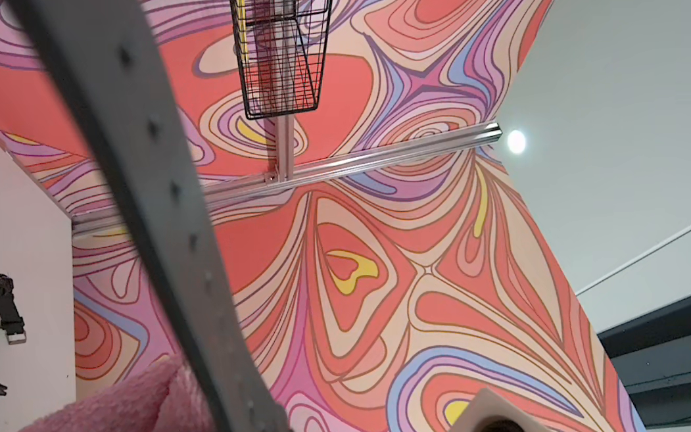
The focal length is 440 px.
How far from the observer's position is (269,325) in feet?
2.70

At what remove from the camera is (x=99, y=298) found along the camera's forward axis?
80.1 cm

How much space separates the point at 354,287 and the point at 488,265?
0.887ft

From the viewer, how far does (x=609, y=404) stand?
83.7 cm

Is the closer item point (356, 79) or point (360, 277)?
point (356, 79)

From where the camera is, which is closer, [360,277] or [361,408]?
[361,408]

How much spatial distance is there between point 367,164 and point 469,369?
17.19 inches

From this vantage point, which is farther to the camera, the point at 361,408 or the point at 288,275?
the point at 288,275

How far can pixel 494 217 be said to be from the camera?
984 millimetres

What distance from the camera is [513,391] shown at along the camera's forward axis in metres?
0.83

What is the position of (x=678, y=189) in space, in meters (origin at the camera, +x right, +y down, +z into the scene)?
(1.239, -0.095, 1.896)

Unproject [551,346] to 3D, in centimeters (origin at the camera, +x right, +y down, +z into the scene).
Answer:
(36.5, 22.2, 87.1)

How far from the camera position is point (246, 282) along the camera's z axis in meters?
0.85

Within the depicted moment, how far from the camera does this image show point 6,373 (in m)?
0.49

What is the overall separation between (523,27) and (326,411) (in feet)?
2.40

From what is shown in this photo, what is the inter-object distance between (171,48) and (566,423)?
2.815ft

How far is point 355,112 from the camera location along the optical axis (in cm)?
87.7

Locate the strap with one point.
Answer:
[123, 102]
